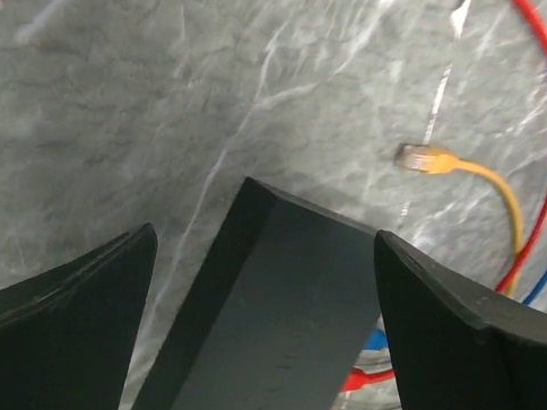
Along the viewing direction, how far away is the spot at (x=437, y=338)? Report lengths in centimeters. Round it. 9 cm
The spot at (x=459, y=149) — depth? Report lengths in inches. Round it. 10 in
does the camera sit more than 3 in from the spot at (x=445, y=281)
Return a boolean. True
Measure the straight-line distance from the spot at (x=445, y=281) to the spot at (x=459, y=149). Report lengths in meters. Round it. 0.18 m
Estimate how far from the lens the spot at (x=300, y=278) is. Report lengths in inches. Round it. 7 in
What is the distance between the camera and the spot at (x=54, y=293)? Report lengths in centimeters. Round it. 9 cm
